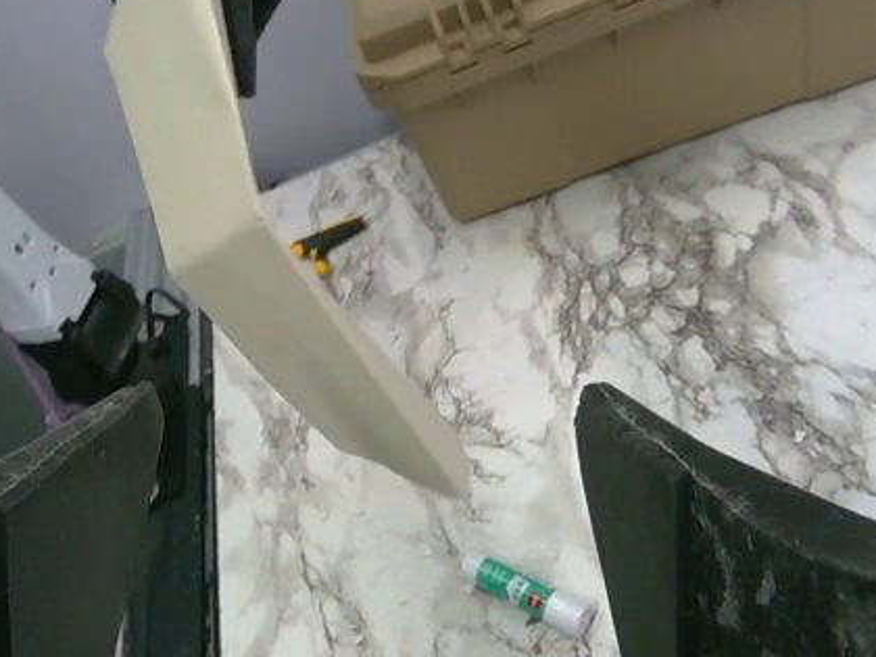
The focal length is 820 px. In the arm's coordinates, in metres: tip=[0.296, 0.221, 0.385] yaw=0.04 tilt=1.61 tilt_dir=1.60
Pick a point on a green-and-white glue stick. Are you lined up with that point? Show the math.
Green-and-white glue stick: at (564, 612)
Where the gripper would land, going straight down: below the image
Error right in the image ≈ -0.017 m
Error up in the image ≈ 0.096 m
Image right, in the arm's axes = (cos(yaw), sin(yaw)) = (cos(0.04), sin(0.04)) = (0.999, 0.040)
Image up, in the arm's axes = (-sin(yaw), cos(yaw)) = (-0.040, 0.999)
Move = error right × image right + error up × image up = -0.017 × (0.999, 0.040) + 0.096 × (-0.040, 0.999) = (-0.021, 0.095) m
Target = tip + move = (0.296, 0.221) + (-0.021, 0.095) = (0.275, 0.316) m
Distance to move = √((-0.021)² + 0.095²) = 0.097 m
Lined up (within 0.02 m)? 0.097 ≥ 0.02, so no
